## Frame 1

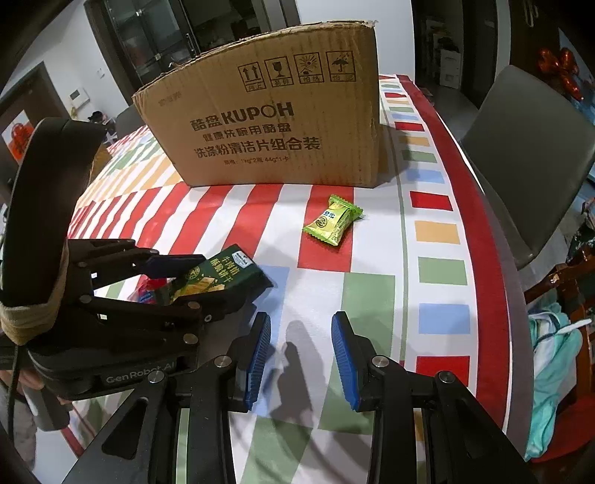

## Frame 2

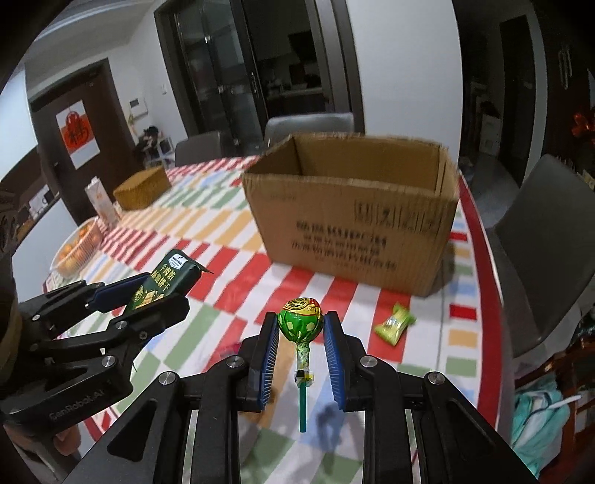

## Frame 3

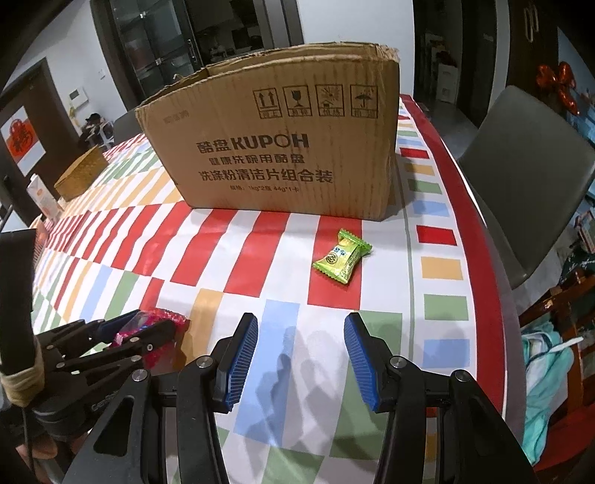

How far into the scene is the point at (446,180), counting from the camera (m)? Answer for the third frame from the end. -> 0.194
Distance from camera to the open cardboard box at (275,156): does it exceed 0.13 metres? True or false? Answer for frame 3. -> True.
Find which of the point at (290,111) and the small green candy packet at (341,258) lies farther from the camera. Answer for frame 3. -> small green candy packet at (341,258)
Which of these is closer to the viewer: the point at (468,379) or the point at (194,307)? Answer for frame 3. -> point at (468,379)
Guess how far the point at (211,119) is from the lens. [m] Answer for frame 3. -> 0.148
